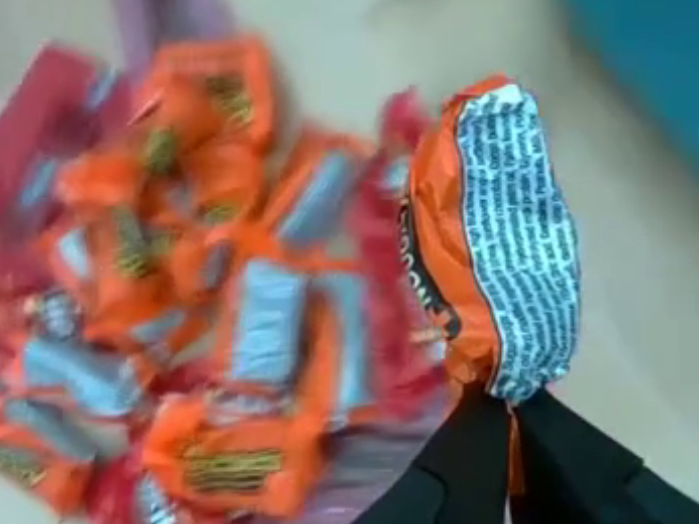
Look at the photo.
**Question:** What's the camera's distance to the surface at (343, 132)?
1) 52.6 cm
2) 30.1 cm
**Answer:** 2

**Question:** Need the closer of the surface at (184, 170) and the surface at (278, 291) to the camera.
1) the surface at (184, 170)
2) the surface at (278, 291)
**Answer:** 2

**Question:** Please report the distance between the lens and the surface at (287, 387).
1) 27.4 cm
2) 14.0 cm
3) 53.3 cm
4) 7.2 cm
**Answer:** 1

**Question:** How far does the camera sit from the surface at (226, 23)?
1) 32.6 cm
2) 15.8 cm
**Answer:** 1

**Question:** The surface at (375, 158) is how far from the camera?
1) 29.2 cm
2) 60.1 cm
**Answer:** 1

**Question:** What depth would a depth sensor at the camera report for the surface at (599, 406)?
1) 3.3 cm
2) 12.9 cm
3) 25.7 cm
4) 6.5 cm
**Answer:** 3

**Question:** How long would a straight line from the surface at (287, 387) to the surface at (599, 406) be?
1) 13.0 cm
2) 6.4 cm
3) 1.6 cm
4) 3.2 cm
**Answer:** 1

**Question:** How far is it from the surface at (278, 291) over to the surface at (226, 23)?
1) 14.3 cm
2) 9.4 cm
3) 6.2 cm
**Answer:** 1

